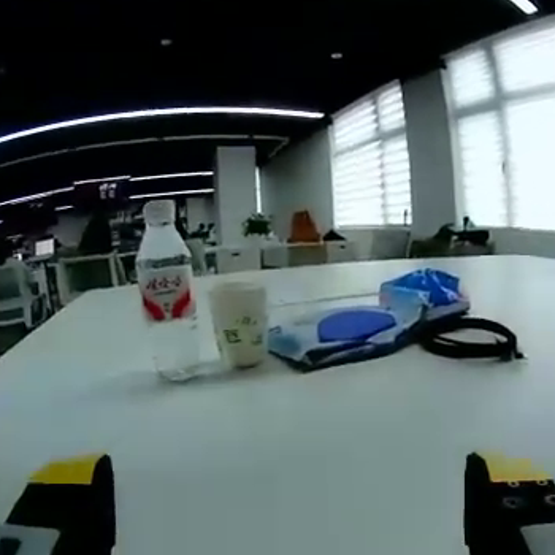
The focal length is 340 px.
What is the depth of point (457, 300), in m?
0.50
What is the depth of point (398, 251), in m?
2.96
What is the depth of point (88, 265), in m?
2.34
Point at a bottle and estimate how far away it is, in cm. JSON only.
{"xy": [167, 300], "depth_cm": 29.6}
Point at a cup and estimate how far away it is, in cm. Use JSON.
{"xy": [237, 303], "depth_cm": 32.6}
